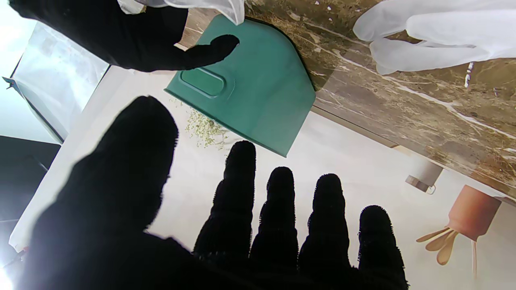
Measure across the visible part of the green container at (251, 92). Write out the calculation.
True size ≈ 14.3 cm
Edge pixels: (223, 125), (279, 32)
Size in the image = √((279 - 223)² + (125 - 32)²) = 109 px
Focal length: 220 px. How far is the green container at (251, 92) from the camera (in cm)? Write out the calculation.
Depth = focal length × true size / size in the image = 220 × 14.3 / 109 = 28.9 cm
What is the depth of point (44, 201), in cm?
93.4
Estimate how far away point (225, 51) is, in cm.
22.0
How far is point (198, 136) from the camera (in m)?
0.763
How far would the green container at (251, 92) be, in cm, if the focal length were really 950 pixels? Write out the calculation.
Depth = focal length × true size / size in the image = 950 × 14.3 / 109 = 124.6 cm
